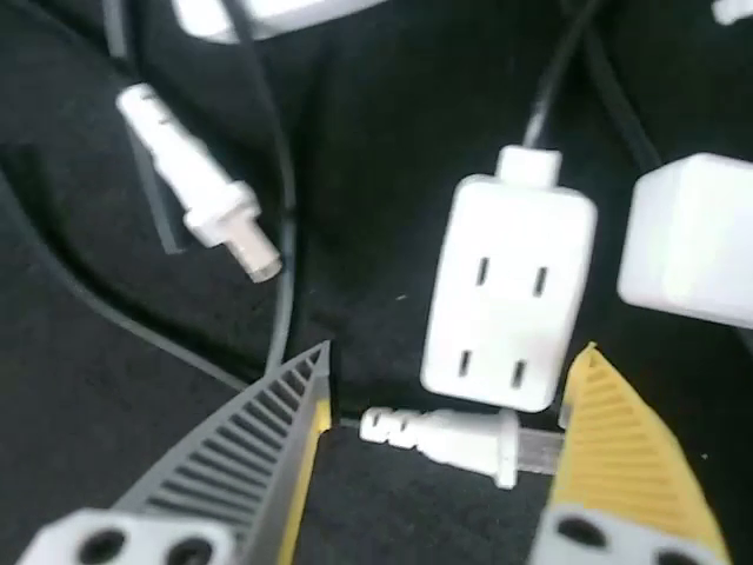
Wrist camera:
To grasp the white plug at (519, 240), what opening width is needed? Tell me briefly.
It's about 3.1 cm across.
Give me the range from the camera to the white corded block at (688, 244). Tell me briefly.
Somewhere near 10.4 cm.
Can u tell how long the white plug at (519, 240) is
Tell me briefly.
That's around 5.7 cm.
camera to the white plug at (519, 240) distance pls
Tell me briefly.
It's about 11.4 cm away.
